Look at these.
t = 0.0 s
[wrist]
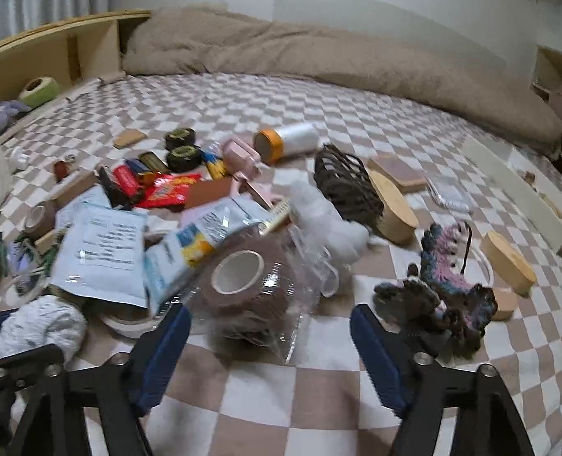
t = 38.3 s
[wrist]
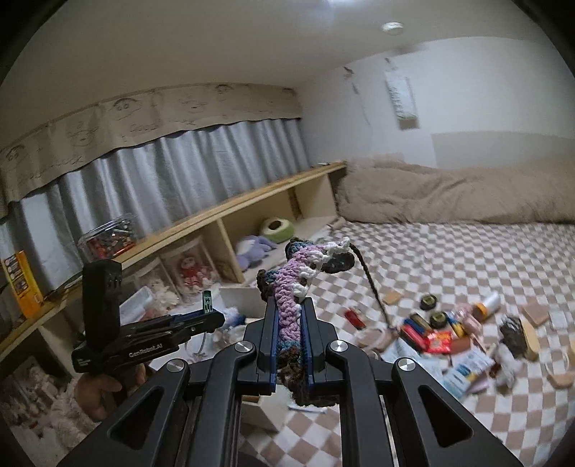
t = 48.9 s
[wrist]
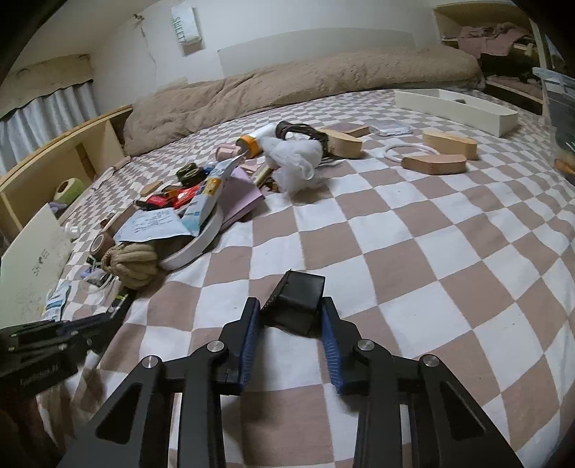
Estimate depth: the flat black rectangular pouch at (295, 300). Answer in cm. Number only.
10.6
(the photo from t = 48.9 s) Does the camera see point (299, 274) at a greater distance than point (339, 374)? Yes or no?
Yes.
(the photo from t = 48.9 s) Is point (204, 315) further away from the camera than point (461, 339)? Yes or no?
Yes.
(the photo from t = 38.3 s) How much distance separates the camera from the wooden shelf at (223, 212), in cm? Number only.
70.8
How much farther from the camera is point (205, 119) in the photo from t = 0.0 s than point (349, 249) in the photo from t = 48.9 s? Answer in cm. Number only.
28.1
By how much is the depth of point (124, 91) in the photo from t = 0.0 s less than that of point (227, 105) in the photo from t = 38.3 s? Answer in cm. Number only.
40.6
